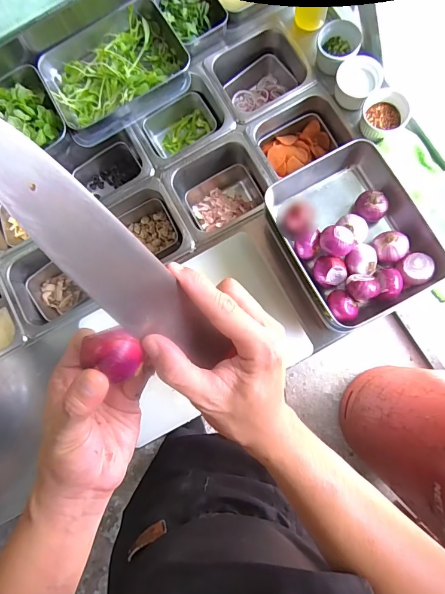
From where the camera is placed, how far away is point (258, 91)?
30.51 inches

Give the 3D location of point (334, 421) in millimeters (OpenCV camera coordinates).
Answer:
(408, 454, 1317)

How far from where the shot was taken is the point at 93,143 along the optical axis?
709 mm

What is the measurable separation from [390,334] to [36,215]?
1410mm

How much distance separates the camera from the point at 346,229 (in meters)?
0.547

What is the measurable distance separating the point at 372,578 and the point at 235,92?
32.69 inches

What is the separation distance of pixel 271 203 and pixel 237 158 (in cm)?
18.1

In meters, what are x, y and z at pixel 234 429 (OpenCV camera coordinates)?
(0.009, 0.099, 0.270)

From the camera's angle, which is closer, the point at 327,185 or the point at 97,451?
the point at 97,451

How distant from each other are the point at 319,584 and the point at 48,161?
1.097 ft

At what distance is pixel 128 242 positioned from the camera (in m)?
0.207

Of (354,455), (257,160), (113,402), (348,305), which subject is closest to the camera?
(113,402)

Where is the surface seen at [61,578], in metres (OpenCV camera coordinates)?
(-0.127, 0.222, 0.286)

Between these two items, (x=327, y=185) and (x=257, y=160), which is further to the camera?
(x=257, y=160)

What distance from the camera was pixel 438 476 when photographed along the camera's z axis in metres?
0.610

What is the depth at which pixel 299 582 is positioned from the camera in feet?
0.918

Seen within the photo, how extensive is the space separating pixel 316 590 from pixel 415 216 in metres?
0.501

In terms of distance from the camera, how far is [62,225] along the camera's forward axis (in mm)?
179

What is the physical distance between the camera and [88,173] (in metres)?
0.784

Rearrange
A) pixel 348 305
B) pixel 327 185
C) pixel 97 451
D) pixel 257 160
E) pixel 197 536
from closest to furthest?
pixel 97 451, pixel 197 536, pixel 348 305, pixel 327 185, pixel 257 160

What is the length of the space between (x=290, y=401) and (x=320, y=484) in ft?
3.677

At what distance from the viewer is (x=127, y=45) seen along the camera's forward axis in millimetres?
701

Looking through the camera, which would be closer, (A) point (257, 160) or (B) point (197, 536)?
(B) point (197, 536)
